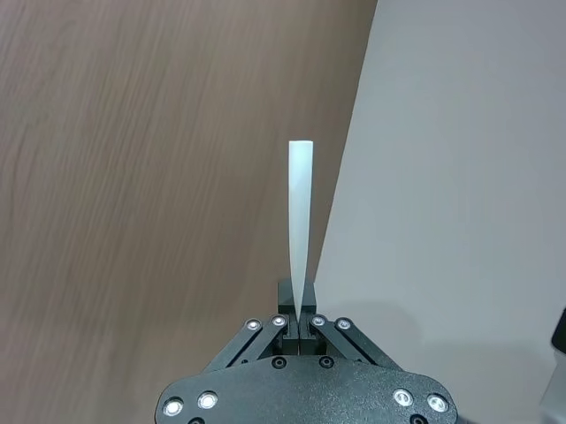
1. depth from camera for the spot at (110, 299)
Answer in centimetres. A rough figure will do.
35
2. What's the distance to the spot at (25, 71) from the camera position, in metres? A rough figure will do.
0.25
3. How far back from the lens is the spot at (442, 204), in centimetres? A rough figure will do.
64
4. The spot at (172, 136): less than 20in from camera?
Yep
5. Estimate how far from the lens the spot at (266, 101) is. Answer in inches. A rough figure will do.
20
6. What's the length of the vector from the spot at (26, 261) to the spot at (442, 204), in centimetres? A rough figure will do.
62
